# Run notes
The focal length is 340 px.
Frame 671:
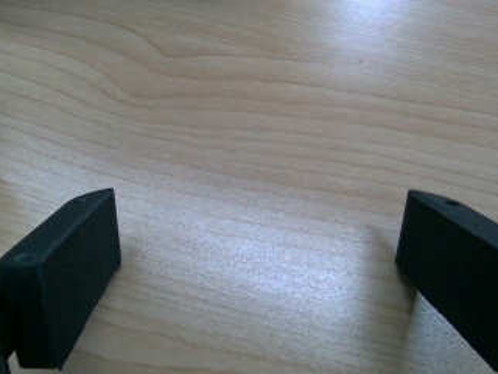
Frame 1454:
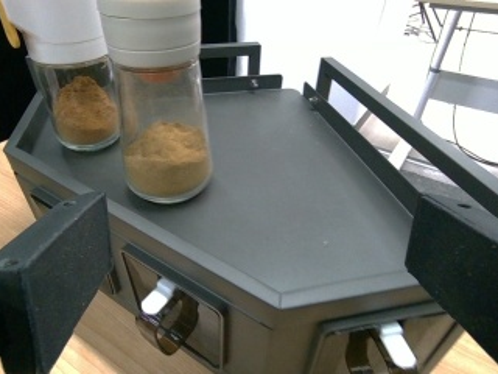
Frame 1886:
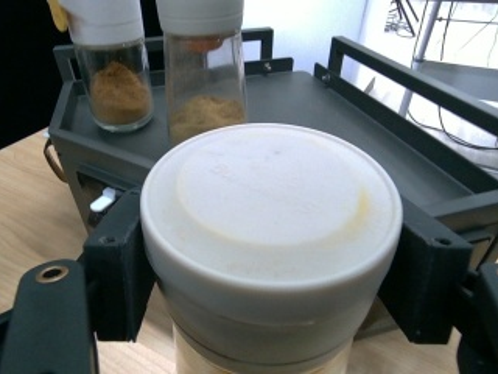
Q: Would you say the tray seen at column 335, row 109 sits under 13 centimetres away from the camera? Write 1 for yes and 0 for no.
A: 0
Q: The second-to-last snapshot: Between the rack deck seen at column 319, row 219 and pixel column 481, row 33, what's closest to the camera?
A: the rack deck seen at column 319, row 219
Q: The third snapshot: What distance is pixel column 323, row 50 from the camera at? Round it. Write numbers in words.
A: one hundred eighty centimetres
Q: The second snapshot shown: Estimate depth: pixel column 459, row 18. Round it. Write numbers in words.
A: one hundred fifty-eight centimetres
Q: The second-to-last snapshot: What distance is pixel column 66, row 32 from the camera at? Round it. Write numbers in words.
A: twenty-two centimetres
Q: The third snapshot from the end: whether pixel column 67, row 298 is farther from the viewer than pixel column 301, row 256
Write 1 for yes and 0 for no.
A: 0
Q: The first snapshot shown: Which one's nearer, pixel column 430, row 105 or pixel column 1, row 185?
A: pixel column 1, row 185
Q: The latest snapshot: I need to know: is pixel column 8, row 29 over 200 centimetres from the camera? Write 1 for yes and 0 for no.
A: 0
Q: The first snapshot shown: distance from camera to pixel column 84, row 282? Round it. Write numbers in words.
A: eight centimetres
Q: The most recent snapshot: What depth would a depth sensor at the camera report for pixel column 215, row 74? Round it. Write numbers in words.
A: twenty-one centimetres
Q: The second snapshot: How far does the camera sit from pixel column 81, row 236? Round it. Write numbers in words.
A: eight centimetres
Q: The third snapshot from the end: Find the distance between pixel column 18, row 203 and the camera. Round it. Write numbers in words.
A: fourteen centimetres
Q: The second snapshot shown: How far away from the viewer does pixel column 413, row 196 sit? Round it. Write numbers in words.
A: twenty-three centimetres
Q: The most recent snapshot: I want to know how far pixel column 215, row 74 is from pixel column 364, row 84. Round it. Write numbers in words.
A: two hundred thirty-seven centimetres
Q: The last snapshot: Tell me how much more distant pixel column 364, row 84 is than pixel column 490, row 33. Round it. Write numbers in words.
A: sixty-one centimetres
